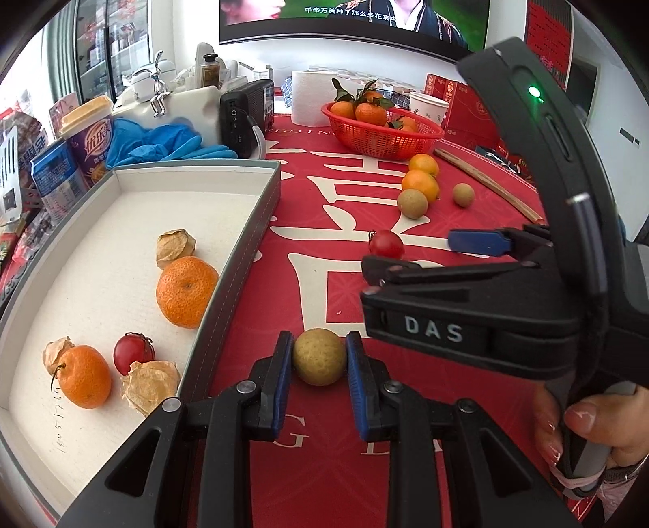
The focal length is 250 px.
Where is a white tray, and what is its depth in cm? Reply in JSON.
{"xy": [208, 193], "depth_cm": 20.9}
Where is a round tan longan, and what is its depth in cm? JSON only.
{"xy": [319, 351], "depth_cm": 10.3}
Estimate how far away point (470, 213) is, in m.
0.221
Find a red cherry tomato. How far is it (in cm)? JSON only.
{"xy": [386, 243], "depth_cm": 15.5}
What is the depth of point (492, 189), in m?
0.265
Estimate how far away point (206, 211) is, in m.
0.192
